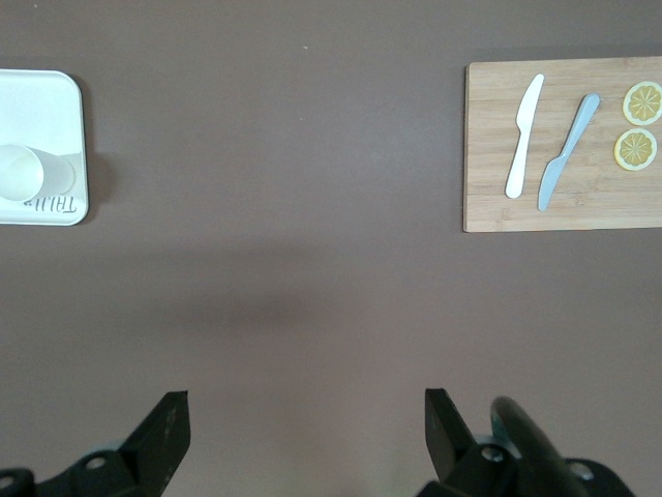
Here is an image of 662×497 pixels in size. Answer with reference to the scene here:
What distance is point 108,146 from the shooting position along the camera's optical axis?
58.9 centimetres

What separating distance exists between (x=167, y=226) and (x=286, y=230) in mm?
181

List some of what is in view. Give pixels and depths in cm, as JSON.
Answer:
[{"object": "tray", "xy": [57, 104], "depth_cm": 57.6}, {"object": "cup", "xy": [20, 170], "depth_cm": 58.3}, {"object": "board", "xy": [491, 135], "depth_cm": 57.0}]

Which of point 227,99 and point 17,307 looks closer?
point 227,99

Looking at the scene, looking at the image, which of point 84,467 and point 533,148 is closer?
point 84,467

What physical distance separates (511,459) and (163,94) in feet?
2.048

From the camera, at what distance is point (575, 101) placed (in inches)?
22.19

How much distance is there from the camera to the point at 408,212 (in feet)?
1.973

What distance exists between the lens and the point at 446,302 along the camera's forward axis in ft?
2.042

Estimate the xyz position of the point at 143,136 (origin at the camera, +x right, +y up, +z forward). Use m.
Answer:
(-0.280, 0.168, 0.587)

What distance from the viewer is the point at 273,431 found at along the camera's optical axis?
25.92 inches

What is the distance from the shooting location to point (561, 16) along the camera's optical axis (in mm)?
557

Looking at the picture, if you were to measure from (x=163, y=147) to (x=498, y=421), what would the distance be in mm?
591

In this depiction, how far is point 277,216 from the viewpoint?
1.981ft

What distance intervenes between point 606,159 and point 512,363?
33.7 cm

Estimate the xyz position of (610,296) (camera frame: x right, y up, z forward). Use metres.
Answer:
(0.433, -0.073, 0.619)

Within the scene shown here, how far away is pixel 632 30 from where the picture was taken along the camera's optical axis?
55.9 centimetres

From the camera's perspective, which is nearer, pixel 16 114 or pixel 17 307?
pixel 16 114
